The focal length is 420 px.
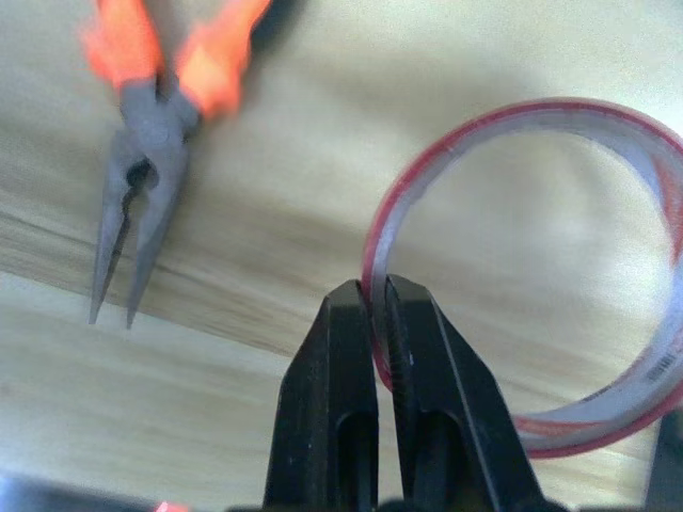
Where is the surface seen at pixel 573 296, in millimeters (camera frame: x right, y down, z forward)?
(85, 15, 150)

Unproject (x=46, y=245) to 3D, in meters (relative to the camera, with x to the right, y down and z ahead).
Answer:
(-0.087, -0.003, 0.125)

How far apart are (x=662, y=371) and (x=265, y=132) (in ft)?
0.417

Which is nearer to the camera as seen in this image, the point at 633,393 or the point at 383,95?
the point at 633,393

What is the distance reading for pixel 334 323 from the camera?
3.05 inches

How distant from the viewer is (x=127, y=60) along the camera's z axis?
0.381 feet

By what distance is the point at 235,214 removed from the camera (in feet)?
0.437

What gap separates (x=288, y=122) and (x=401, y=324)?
8.7 cm

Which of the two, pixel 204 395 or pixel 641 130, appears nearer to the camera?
pixel 641 130

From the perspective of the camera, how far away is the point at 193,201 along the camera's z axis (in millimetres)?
129

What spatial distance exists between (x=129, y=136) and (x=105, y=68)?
2.0 centimetres

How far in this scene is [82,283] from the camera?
129 mm

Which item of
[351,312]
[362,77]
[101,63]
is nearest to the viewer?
[351,312]

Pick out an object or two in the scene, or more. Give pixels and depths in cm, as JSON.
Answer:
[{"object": "thin red tape", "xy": [554, 110], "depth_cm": 10.3}]

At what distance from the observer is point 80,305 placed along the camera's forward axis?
130 millimetres

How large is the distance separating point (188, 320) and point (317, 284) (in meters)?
0.044

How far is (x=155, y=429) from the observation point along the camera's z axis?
0.464ft

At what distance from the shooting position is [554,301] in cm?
14.9
